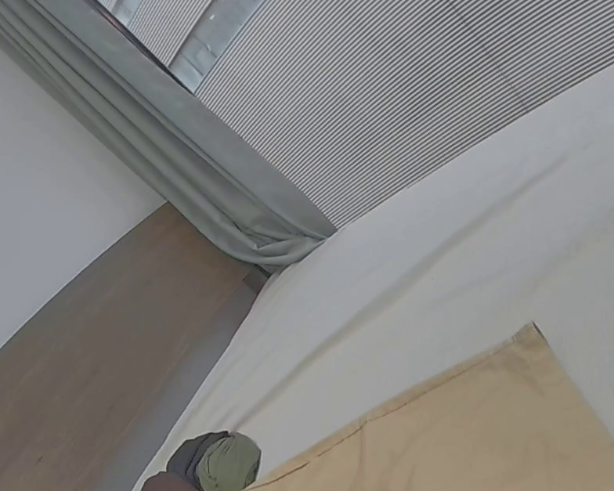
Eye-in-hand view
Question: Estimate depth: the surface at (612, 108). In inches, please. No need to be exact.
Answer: The surface at (612, 108) lies at roughly 23 inches from the camera.

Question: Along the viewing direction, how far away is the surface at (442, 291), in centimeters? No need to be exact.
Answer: The surface at (442, 291) has a depth from the camera of 53 centimeters.

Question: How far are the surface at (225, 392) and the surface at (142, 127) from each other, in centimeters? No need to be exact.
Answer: The Euclidean distance from the surface at (225, 392) to the surface at (142, 127) measures 91 centimeters.

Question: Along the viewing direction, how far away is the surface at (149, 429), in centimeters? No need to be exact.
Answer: The surface at (149, 429) appears at a camera distance of 99 centimeters.

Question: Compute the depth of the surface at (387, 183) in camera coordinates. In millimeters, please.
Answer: The estimated depth of the surface at (387, 183) from the camera is 1316 millimeters.

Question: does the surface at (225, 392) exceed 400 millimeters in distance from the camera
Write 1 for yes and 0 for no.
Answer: 1

